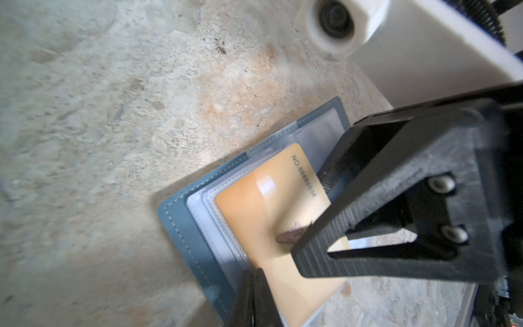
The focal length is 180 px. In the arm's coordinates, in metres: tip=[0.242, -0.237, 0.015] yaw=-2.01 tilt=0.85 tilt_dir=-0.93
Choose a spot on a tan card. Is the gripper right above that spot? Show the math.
Tan card: at (273, 203)
Going straight down, the gripper lands at: (240, 274)
Offset right in the picture ≈ 0.009 m
Offset up in the picture ≈ 0.035 m
Picture right, in the arm's axes = (cos(yaw), sin(yaw)) = (cos(-2.01), sin(-2.01)) = (-0.425, -0.905)
Picture up, in the arm's axes = (-sin(yaw), cos(yaw)) = (0.905, -0.425)
Move = offset right × picture right + offset up × picture up = 0.009 × (-0.425, -0.905) + 0.035 × (0.905, -0.425) = (0.028, -0.023) m
New position = tip + move = (0.242, -0.237) + (0.028, -0.023) = (0.270, -0.260) m
Length of the move = √(0.028² + (-0.023)²) = 0.036 m
Lined up (within 0.02 m)? 0.036 ≥ 0.02, so no
